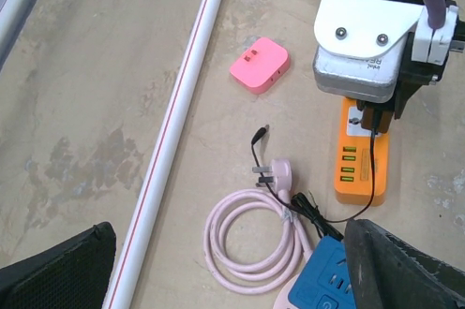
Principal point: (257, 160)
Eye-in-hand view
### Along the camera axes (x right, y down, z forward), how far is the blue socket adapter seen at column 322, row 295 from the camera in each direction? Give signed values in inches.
[1.9, 3.9, 11.6]

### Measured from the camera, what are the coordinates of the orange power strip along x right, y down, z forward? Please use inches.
[3.6, 0.4, 15.4]

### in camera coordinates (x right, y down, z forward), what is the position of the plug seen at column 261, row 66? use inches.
[0.2, -4.5, 19.2]

